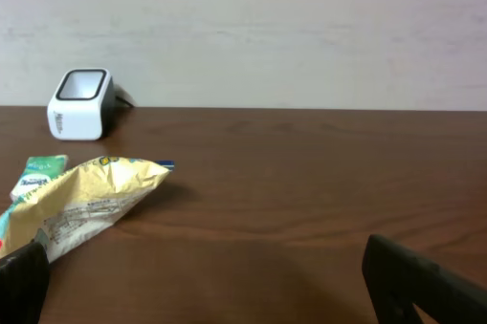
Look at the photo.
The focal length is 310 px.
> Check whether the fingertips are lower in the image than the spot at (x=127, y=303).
no
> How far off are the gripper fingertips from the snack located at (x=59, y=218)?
22.8 cm
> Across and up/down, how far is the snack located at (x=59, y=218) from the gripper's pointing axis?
12.8 cm left; 9.9 cm down
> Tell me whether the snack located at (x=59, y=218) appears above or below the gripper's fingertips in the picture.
above
